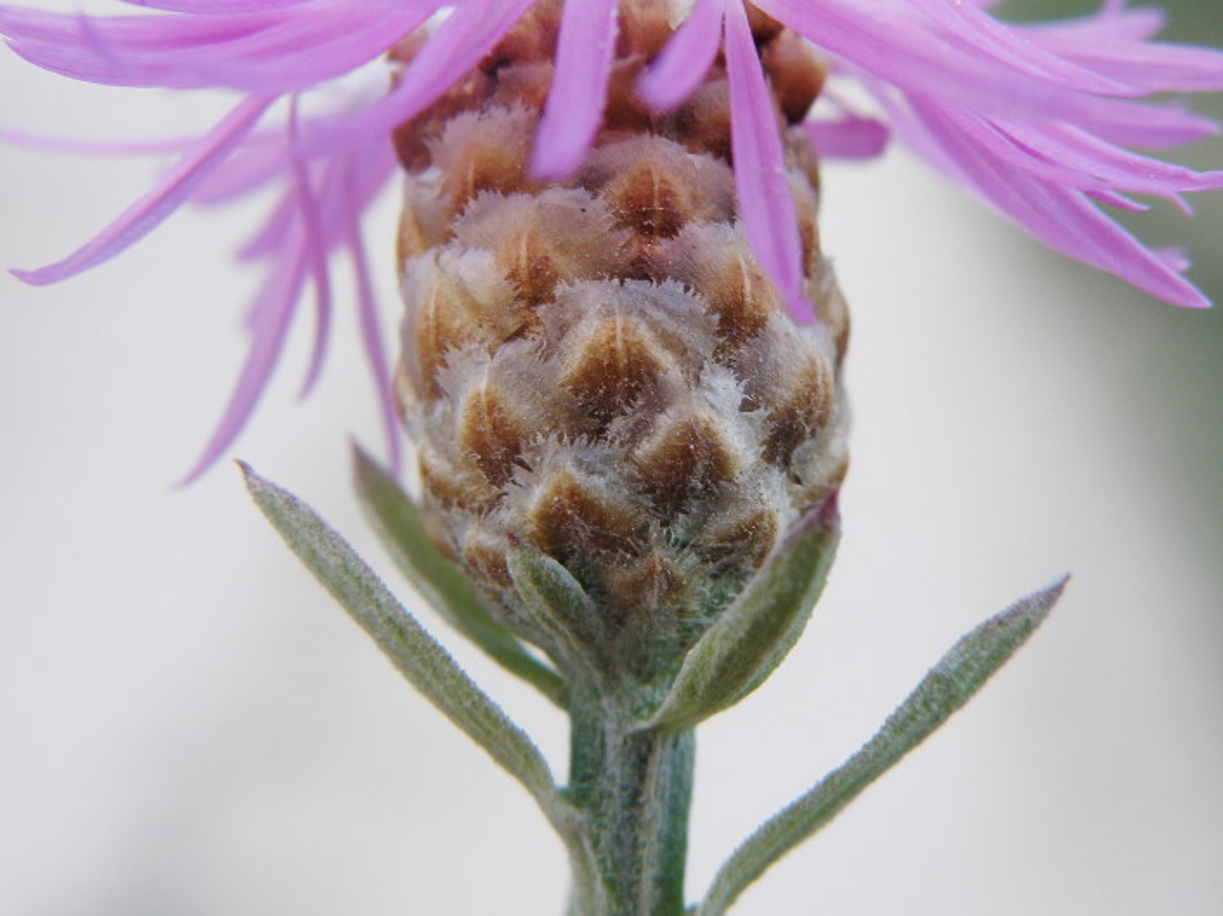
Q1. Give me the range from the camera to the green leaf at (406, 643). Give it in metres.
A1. 0.052

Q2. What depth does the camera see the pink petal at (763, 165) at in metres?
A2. 0.049

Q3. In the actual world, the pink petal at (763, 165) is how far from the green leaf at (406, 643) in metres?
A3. 0.015

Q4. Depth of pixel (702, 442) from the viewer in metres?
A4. 0.049

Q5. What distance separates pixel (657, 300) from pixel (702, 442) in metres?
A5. 0.004

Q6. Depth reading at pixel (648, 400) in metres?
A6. 0.050

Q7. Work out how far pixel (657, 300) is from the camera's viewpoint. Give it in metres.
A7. 0.050

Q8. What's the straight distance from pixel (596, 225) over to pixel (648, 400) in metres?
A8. 0.004

